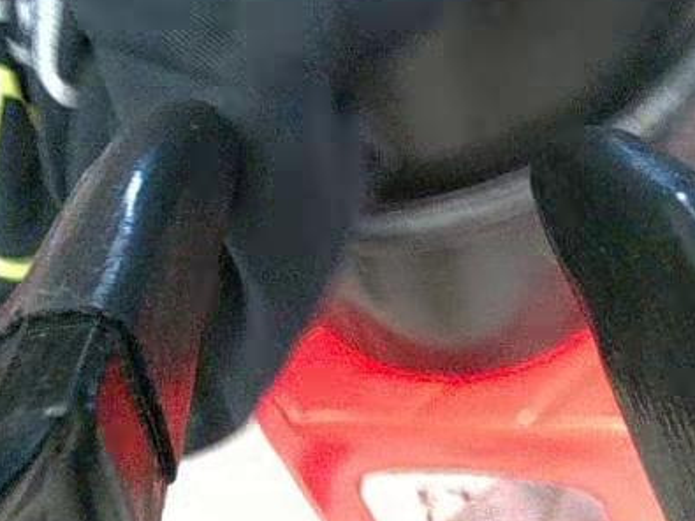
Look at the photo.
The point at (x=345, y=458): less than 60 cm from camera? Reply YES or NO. YES
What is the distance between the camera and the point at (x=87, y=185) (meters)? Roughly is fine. 0.08 m
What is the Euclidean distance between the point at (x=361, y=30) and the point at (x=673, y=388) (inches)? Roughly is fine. 3 in
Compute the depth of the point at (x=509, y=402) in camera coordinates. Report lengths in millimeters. 377 mm
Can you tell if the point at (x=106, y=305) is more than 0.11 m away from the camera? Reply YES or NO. NO
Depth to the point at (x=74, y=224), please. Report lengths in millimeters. 70 mm
